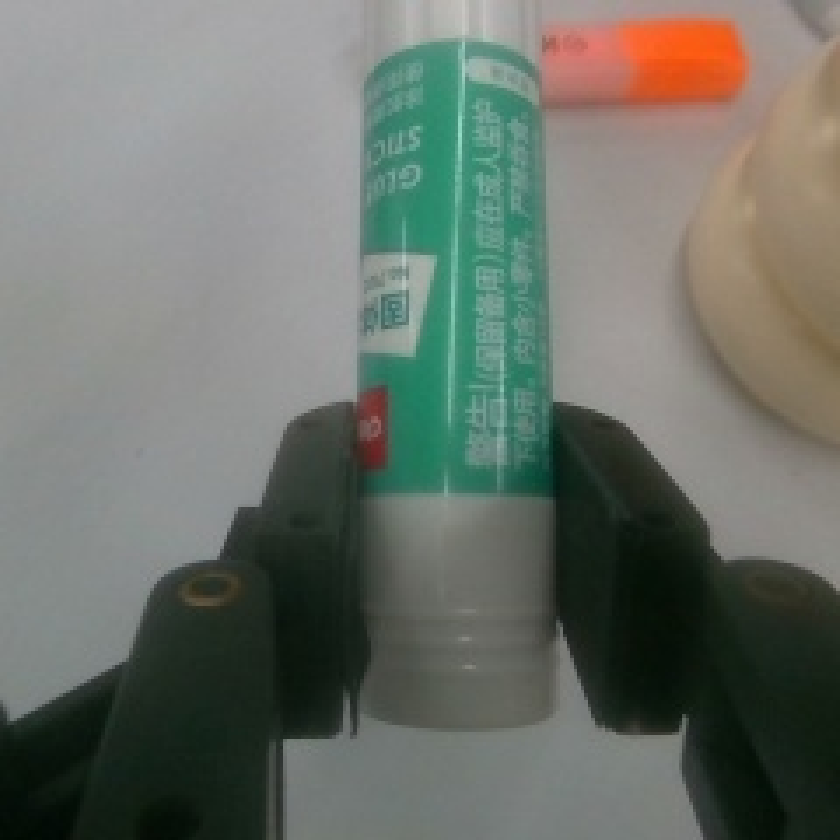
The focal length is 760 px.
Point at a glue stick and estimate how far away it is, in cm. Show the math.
Pixel: (453, 365)
Edge pixels: (360, 365), (546, 362)
Size in pixels = sqrt((546 - 360)^2 + (365 - 362)^2) = 186 px
Actual size: about 2.2 cm
Distance = focal length * actual size / size in pixels = 760 * 2.2 / 186 = 9.0 cm
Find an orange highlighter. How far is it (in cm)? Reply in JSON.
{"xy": [673, 61], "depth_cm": 23.3}
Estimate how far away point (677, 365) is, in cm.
21.3
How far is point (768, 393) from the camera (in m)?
0.20
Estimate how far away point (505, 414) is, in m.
0.09
